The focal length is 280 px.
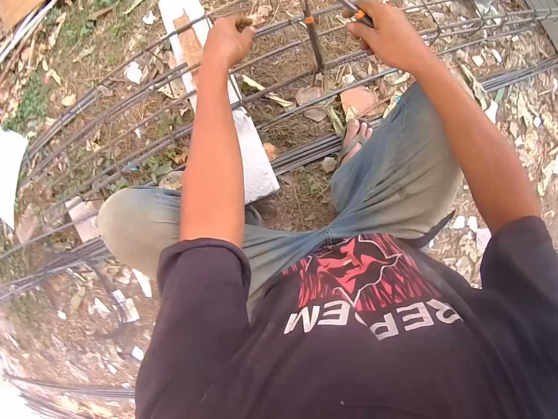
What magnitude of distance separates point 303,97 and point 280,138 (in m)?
0.138

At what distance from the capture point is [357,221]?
445 mm

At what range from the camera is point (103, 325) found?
34.58 inches

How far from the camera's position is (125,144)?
2.494 feet

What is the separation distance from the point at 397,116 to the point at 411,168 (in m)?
0.087

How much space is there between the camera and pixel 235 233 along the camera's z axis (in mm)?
356

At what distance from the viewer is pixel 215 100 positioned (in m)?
0.354

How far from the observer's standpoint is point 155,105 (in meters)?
0.747

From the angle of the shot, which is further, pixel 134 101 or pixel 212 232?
pixel 134 101

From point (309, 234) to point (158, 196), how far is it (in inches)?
10.35

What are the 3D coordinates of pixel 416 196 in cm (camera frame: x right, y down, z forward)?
(21.2, -1.9, 38.7)

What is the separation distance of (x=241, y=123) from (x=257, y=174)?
11.3 cm

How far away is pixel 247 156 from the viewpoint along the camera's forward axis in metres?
0.552

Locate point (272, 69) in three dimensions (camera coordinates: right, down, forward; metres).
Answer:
(-0.019, -0.399, 0.718)

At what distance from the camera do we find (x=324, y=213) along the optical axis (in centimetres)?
77.6

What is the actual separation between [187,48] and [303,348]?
56.4 cm

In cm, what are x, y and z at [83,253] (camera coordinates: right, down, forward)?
(-72.5, 17.3, 82.9)

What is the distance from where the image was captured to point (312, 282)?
1.025ft

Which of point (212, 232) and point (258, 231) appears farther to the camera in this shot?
point (258, 231)

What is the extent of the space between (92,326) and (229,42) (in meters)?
1.146
